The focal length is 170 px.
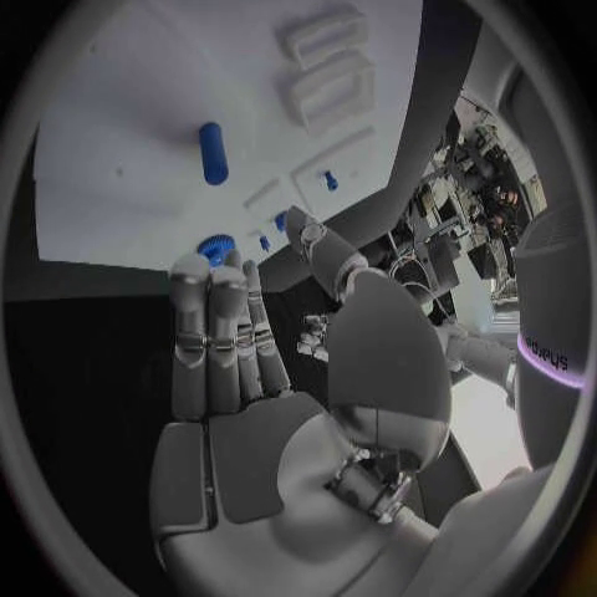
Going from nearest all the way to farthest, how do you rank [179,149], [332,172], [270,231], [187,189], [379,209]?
[179,149] < [187,189] < [332,172] < [270,231] < [379,209]

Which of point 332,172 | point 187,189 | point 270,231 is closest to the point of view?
point 187,189

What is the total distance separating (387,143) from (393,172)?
9.9cm

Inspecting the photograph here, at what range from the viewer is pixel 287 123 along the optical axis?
121mm

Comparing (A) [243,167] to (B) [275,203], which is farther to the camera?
(B) [275,203]

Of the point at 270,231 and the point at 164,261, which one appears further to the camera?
the point at 270,231

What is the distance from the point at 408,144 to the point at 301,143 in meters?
0.194

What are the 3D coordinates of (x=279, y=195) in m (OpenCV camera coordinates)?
(-0.020, -0.109, 0.208)

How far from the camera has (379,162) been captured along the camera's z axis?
20.8 cm

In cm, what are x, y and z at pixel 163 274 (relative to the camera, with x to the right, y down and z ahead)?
(-22.5, -3.2, 23.4)

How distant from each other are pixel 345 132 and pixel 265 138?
0.090 m

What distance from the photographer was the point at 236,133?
0.111m

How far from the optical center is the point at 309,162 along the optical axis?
17.3 cm

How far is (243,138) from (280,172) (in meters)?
0.063

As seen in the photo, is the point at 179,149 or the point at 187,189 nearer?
the point at 179,149

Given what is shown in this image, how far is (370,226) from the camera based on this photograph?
1.640 feet

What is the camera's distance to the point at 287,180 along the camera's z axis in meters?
0.191

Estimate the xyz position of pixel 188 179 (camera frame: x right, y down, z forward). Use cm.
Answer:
(-10.1, -9.0, 12.5)

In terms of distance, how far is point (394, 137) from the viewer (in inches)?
6.45

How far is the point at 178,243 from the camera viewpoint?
0.194 metres

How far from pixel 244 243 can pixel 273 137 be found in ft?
0.570

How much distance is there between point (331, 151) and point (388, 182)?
197 millimetres

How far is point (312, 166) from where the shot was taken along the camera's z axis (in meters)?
0.176
